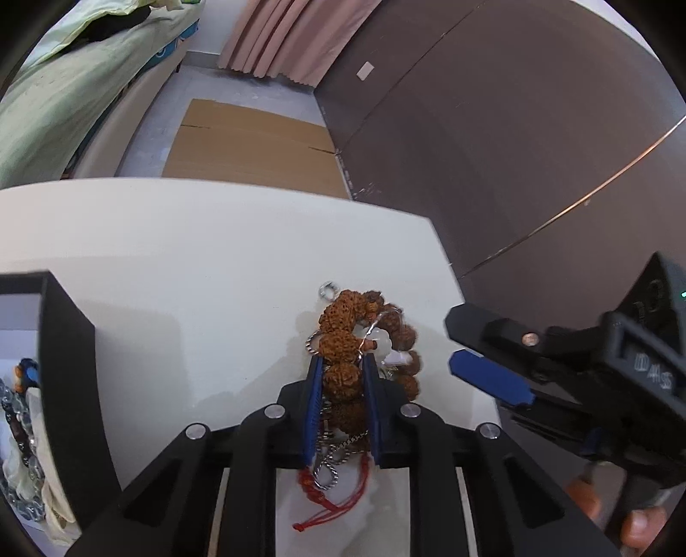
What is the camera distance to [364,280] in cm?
19.2

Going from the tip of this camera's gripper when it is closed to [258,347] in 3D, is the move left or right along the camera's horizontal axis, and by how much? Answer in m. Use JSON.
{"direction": "left", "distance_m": 0.044}

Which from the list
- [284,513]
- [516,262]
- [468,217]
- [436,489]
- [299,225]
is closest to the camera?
[436,489]

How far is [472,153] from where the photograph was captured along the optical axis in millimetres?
557

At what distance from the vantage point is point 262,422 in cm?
7.1

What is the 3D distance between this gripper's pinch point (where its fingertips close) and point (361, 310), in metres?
0.029

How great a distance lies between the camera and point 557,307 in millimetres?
413

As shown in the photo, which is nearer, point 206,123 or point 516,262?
point 516,262

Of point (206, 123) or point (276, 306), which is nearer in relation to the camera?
point (276, 306)

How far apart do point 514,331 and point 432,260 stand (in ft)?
0.564

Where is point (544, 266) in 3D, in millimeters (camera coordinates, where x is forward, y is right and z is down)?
(436, 427, -58)

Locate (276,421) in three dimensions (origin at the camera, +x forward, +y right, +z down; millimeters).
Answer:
(72, -20, 39)

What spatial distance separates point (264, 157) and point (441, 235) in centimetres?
66.9

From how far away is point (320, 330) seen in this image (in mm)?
135

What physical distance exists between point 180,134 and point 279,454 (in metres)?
1.027

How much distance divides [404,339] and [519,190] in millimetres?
556

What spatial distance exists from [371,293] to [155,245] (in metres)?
0.128

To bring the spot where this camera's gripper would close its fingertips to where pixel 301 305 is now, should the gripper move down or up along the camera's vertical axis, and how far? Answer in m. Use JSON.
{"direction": "up", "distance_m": 0.028}

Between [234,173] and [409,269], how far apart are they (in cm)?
74.7

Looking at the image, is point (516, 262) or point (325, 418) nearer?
point (325, 418)

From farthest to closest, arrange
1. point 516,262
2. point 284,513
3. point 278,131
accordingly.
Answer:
point 278,131 > point 516,262 > point 284,513

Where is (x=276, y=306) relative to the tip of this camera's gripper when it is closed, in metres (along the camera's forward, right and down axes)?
(0.017, -0.038, -0.027)

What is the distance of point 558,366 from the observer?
2.78 inches

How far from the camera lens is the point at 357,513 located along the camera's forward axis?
11.5cm

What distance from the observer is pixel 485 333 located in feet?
0.313

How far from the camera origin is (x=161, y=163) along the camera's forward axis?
1.973 ft

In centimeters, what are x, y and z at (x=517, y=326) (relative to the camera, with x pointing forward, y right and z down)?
(8.6, 6.8, 1.3)
